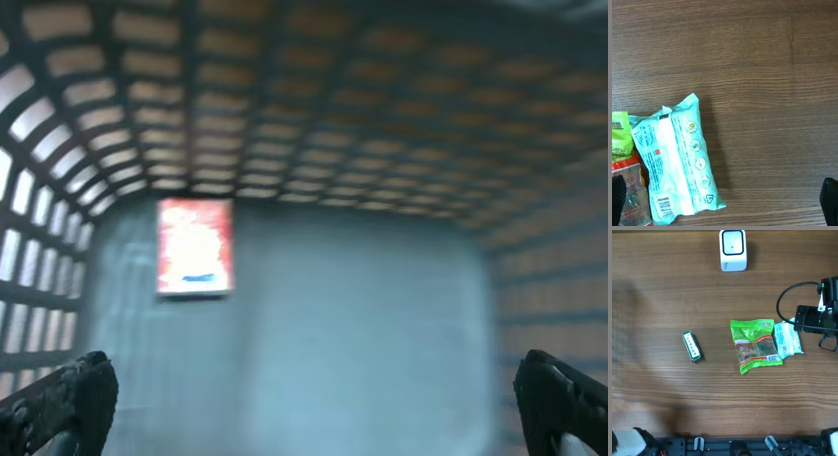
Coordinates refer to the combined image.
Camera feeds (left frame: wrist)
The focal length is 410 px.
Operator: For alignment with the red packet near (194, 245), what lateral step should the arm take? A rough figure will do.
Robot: 9 centimetres left
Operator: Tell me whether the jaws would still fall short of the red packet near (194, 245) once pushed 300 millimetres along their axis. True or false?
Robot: False
